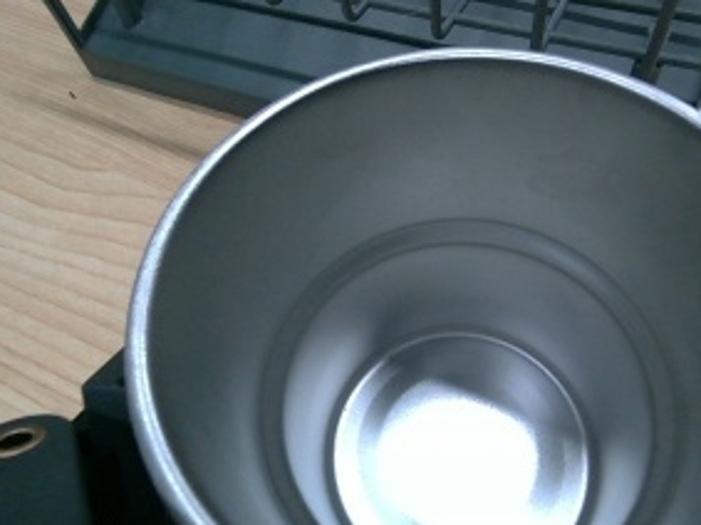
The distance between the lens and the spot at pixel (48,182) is 20.8cm.
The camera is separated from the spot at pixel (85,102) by 23.1cm.
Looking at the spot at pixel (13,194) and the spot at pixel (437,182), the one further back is the spot at pixel (13,194).
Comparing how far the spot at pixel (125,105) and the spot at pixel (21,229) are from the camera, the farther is the spot at pixel (125,105).
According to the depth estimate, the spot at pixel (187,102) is 22.2cm from the camera.
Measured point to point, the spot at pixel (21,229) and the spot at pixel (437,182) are 16.8cm apart.
